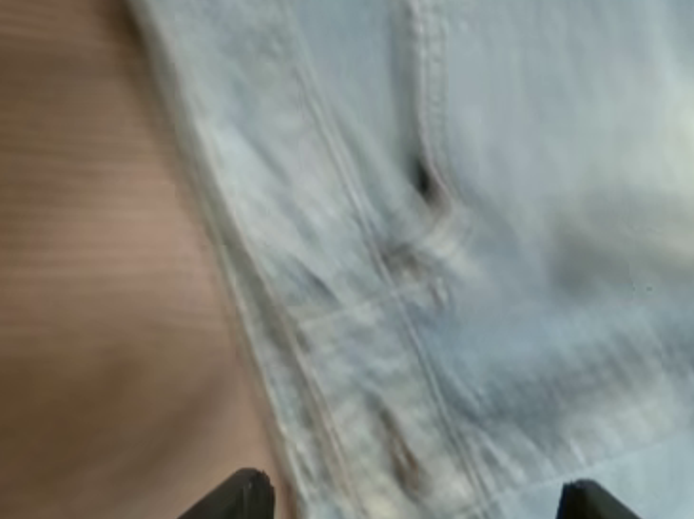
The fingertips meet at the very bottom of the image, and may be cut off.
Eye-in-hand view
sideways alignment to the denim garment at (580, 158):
72 mm right
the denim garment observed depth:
276 mm
